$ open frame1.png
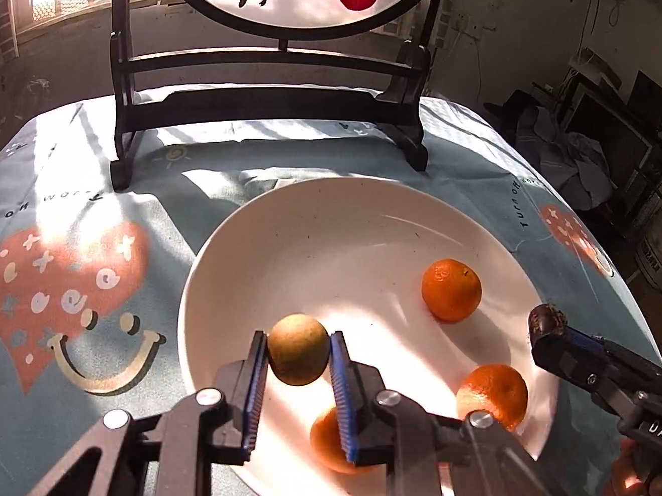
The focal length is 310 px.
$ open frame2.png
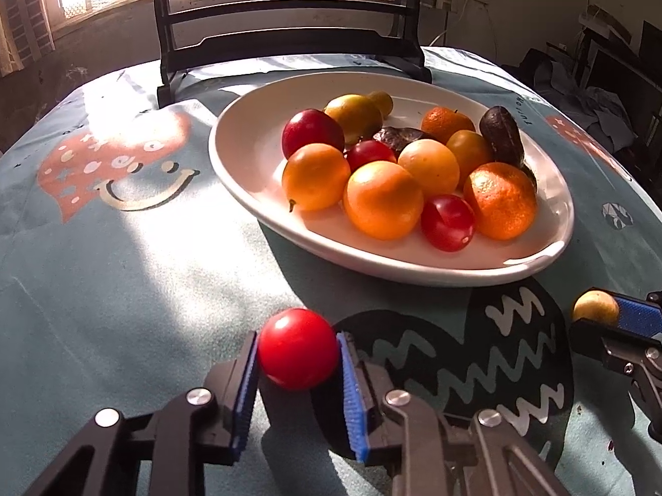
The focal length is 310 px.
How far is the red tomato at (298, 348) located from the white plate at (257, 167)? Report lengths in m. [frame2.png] 0.127 m
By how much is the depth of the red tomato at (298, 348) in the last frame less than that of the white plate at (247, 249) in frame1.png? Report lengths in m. 0.099 m
